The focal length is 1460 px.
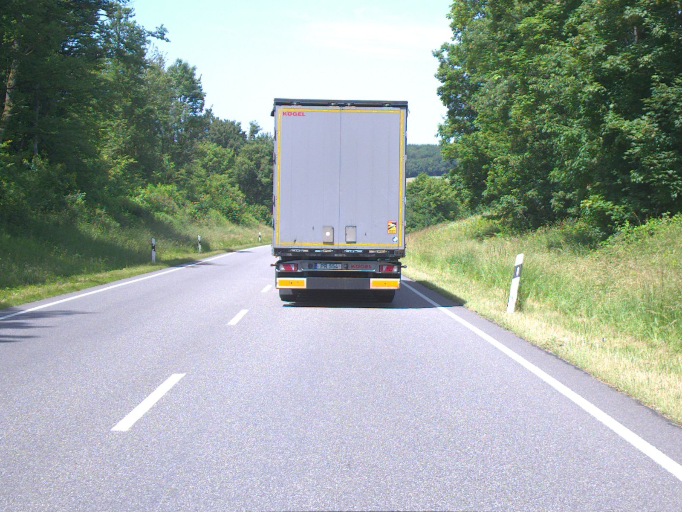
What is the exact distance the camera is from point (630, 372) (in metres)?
14.7

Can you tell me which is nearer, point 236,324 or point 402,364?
point 402,364

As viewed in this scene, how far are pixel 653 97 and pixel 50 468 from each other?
32706 mm

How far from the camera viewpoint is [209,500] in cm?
823

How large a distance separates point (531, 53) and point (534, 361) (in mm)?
30851

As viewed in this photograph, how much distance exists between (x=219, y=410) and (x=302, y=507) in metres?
4.25

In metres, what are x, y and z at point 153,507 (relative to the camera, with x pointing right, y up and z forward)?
(-1.02, -1.36, 7.99)

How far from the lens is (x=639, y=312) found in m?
22.9

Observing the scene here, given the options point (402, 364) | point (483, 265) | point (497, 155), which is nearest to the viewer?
point (402, 364)

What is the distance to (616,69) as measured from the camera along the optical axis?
37909 mm

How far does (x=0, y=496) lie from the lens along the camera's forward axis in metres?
8.38

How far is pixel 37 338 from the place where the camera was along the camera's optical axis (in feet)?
65.2

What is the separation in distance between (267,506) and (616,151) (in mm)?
34725

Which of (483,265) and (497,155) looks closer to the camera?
(483,265)

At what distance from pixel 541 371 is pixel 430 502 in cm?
788

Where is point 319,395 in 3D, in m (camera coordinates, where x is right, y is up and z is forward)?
(-0.20, -1.28, 13.46)

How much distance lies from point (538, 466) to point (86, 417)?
4017 millimetres

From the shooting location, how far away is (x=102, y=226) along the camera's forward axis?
2859 inches

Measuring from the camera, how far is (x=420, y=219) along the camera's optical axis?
26.8 metres

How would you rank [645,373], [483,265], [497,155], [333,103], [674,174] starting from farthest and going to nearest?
[497,155]
[483,265]
[674,174]
[333,103]
[645,373]

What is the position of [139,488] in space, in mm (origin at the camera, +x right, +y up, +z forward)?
(-1173, -1343, 8525)

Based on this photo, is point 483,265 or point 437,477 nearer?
point 437,477

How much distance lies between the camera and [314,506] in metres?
8.19
